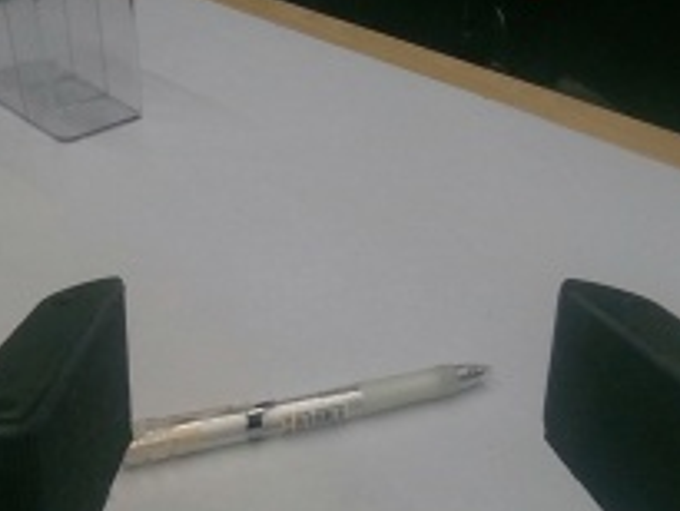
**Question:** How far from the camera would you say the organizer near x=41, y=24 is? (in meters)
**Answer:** 0.385m.

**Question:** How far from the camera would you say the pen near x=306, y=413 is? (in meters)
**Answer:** 0.252m.

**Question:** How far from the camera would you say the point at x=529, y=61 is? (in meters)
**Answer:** 2.104m.

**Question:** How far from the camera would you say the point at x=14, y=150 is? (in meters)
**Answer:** 0.399m.

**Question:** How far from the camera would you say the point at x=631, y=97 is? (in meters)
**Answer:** 1.908m.

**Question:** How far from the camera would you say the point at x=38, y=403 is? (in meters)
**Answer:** 0.064m.

